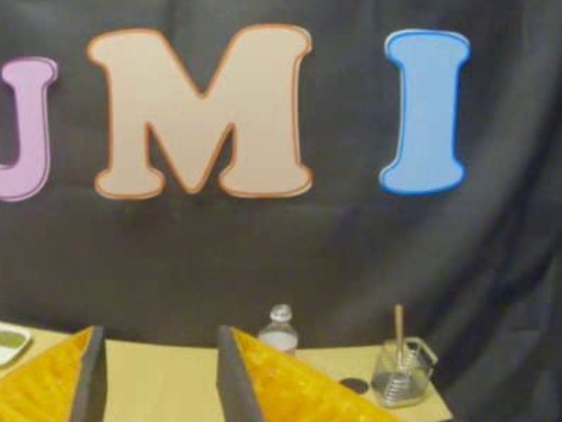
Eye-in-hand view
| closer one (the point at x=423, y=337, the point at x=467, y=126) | the point at x=467, y=126 |
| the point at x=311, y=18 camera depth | 27.8 inches |
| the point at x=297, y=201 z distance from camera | 31.0 inches |
